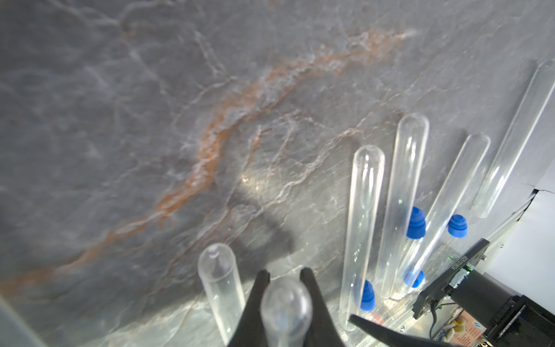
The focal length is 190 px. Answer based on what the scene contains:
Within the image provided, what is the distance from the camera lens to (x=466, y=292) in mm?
305

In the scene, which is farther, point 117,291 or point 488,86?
point 488,86

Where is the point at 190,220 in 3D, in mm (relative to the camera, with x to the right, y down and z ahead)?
(-32, 16, 69)

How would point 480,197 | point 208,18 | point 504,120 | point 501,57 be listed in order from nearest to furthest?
point 208,18 < point 501,57 < point 504,120 < point 480,197

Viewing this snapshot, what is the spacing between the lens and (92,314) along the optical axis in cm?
6.6

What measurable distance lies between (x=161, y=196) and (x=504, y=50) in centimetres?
20.5

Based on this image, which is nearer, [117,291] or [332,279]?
[117,291]

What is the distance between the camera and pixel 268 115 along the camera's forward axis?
6.7 cm

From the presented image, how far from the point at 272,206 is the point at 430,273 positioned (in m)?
0.30

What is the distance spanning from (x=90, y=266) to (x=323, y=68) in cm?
9.7

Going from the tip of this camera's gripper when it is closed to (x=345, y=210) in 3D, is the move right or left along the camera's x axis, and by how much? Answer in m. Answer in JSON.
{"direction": "right", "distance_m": 0.037}

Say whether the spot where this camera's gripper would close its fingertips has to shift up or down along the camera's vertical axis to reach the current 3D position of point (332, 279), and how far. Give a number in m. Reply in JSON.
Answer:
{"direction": "down", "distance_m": 0.021}

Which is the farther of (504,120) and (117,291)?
(504,120)

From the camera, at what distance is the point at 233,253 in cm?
8.5

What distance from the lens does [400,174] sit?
4.63 inches

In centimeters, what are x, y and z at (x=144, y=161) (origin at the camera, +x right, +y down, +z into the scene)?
(-3.9, -0.3, 5.6)

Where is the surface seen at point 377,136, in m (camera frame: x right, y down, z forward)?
(0.049, -0.016, 0.098)

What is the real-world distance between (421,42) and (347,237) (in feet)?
0.33

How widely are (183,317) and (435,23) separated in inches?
6.52

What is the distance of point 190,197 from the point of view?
0.07m

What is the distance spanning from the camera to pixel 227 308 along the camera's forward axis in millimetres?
94

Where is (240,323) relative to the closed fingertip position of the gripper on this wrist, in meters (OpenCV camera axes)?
(-0.013, -0.005, -0.033)

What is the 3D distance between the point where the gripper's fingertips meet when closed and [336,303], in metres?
0.09

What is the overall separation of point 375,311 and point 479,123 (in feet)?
0.65

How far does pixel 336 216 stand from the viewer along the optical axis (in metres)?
0.11

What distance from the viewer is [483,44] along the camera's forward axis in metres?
0.11

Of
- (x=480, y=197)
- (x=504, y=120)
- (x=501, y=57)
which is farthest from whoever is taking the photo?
(x=480, y=197)
